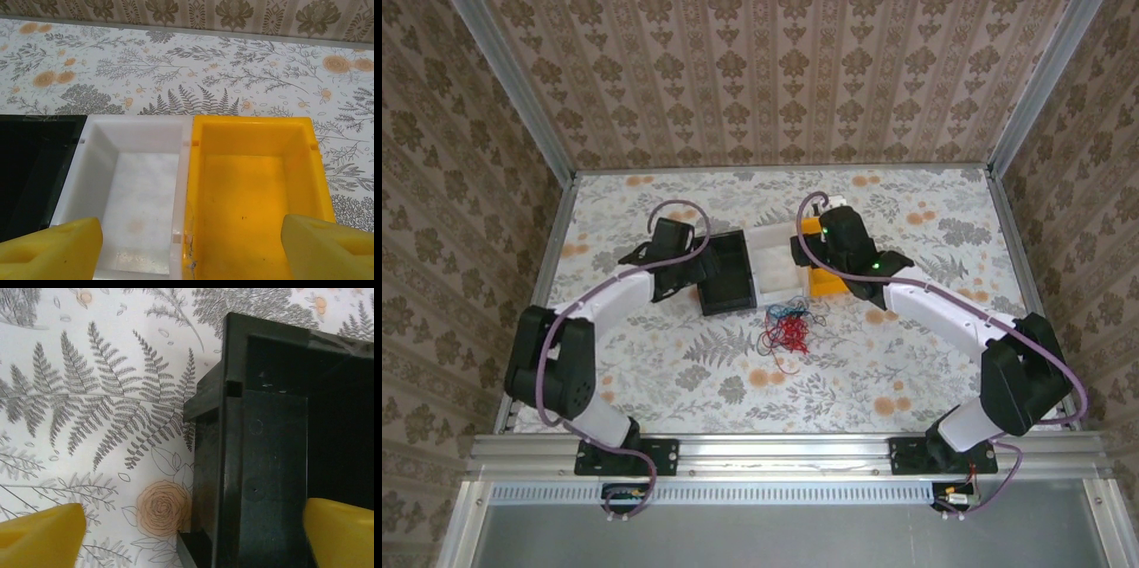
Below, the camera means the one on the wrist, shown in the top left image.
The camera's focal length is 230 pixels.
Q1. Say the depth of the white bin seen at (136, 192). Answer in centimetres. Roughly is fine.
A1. roughly 29 centimetres

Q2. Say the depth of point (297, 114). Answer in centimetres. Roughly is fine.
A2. roughly 32 centimetres

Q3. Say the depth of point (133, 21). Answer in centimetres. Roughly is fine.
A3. roughly 49 centimetres

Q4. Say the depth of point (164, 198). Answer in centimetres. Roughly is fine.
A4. roughly 28 centimetres

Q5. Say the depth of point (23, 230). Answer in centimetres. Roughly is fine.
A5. roughly 27 centimetres

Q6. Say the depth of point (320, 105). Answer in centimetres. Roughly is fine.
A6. roughly 33 centimetres

